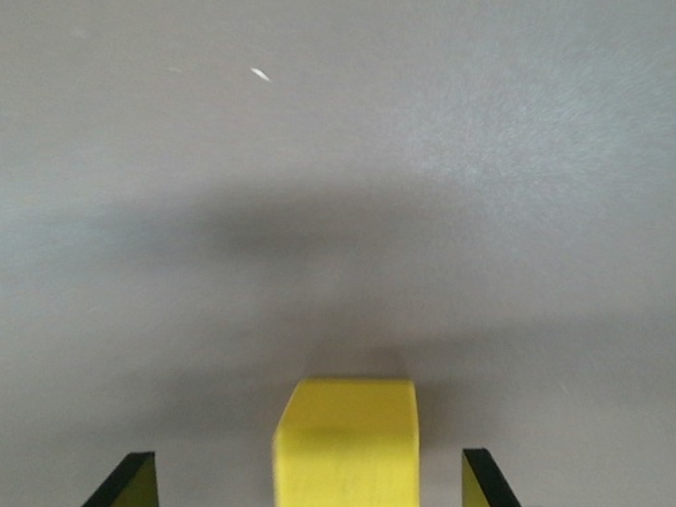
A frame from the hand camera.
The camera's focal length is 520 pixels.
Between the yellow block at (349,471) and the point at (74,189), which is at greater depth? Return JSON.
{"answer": "point at (74,189)"}

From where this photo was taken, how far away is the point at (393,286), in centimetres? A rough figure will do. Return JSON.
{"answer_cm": 22}

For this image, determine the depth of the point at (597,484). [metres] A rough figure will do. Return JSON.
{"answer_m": 0.22}

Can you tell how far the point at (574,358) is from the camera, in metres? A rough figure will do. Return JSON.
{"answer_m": 0.21}

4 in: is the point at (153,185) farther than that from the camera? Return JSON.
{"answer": true}

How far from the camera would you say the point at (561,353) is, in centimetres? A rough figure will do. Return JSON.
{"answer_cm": 21}

